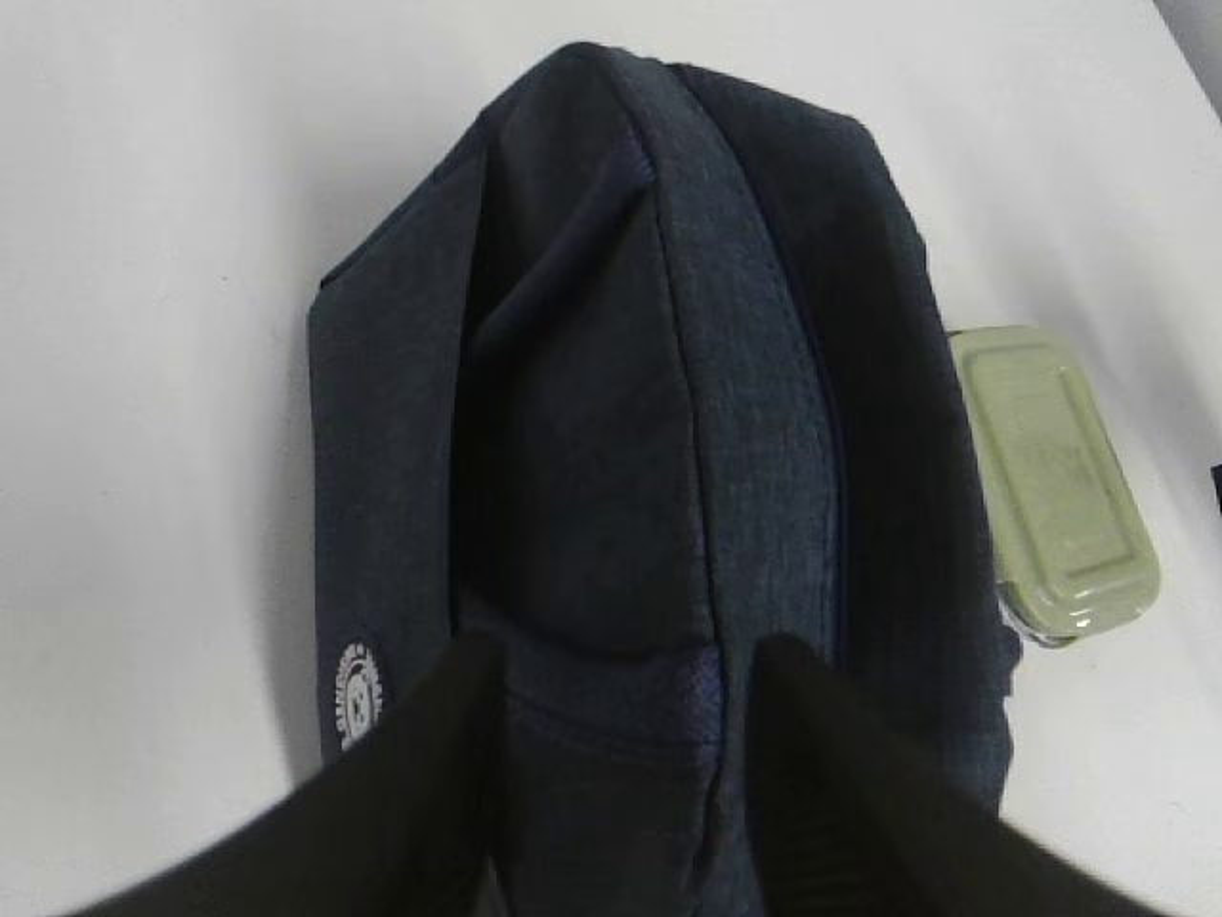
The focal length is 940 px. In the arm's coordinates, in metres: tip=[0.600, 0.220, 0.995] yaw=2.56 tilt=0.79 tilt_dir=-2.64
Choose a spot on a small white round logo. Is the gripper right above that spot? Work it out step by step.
Small white round logo: at (354, 690)
Going straight down, the gripper lands at: (333, 718)
Gap right in the image ≈ -0.007 m, ignoring height (the point only appears right of the landing spot because of the viewpoint)
Gap up in the image ≈ 0.006 m
Image right, in the arm's axes = (cos(yaw), sin(yaw)) = (cos(2.56), sin(2.56)) = (-0.836, 0.549)
Image up, in the arm's axes = (-sin(yaw), cos(yaw)) = (-0.549, -0.836)
Move = gap right × image right + gap up × image up = -0.007 × (-0.836, 0.549) + 0.006 × (-0.549, -0.836) = (0.003, -0.009) m
New position = tip + move = (0.600, 0.220) + (0.003, -0.009) = (0.603, 0.211) m
Distance to move = √(0.003² + (-0.009)²) = 0.009 m
Lined up (within 0.02 m)? 0.009 < 0.02, so yes
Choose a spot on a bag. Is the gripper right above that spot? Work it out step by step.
Bag: at (726, 383)
Going straight down, the gripper lands at: (333, 718)
Gap right in the image ≈ 0.033 m
Gap up in the image ≈ 0.059 m
Image right, in the arm's axes = (cos(yaw), sin(yaw)) = (cos(2.56), sin(2.56)) = (-0.836, 0.549)
Image up, in the arm's axes = (-sin(yaw), cos(yaw)) = (-0.549, -0.836)
Move = gap right × image right + gap up × image up = 0.033 × (-0.836, 0.549) + 0.059 × (-0.549, -0.836) = (-0.060, -0.031) m
New position = tip + move = (0.600, 0.220) + (-0.060, -0.031) = (0.540, 0.189) m
Distance to move = √((-0.060)² + (-0.031)²) = 0.068 m
Lined up (within 0.02 m)? 0.068 ≥ 0.02, so no
